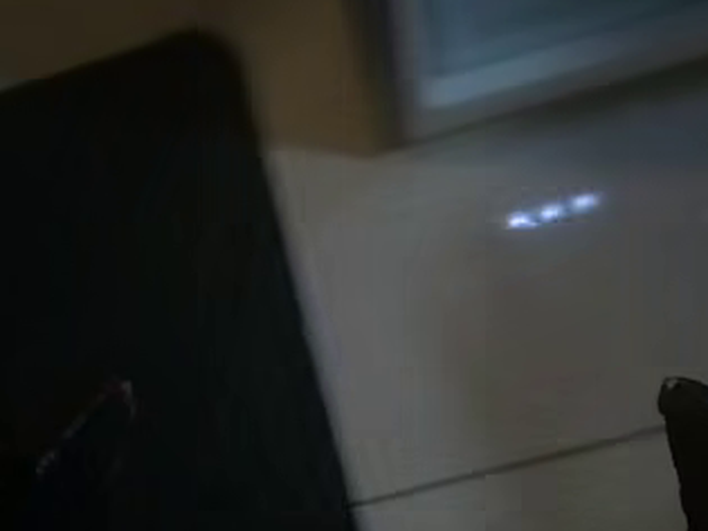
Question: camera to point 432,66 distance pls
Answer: Its depth is about 56.7 centimeters.

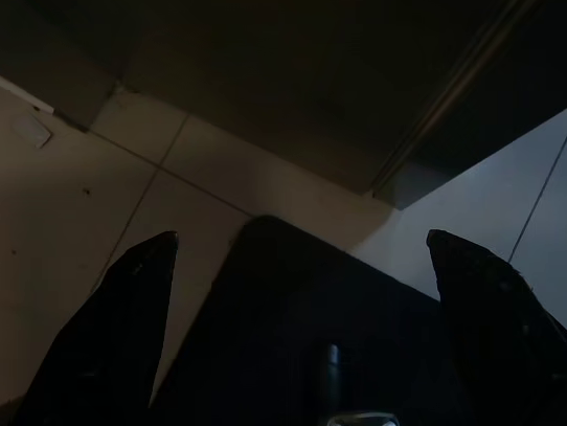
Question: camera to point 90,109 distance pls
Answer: Its depth is about 76.5 centimeters.

